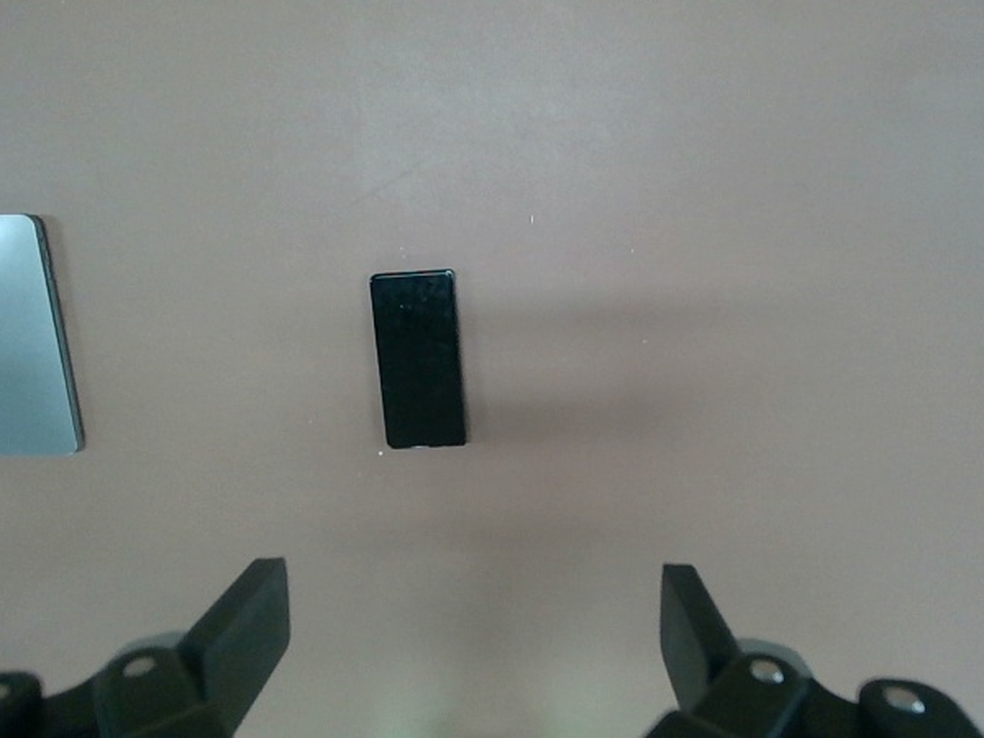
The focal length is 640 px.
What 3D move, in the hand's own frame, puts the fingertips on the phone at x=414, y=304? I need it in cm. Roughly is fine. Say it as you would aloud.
Left eight centimetres; up five centimetres; forward thirty-nine centimetres.
